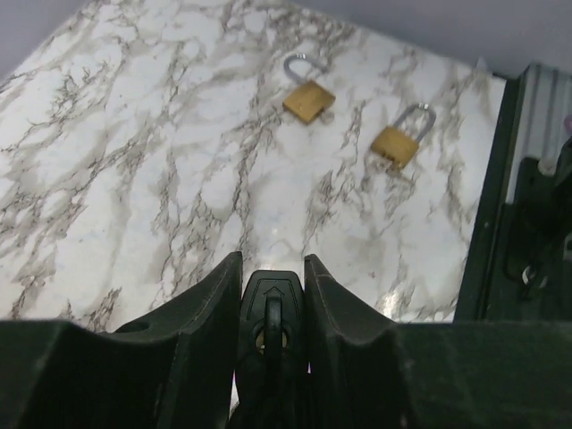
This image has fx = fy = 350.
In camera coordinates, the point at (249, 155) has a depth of 491 mm.
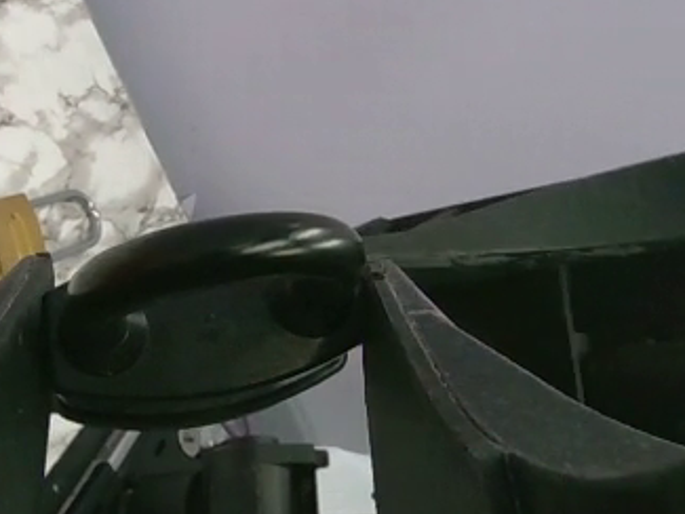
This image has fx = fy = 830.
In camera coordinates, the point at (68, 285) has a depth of 126 mm.
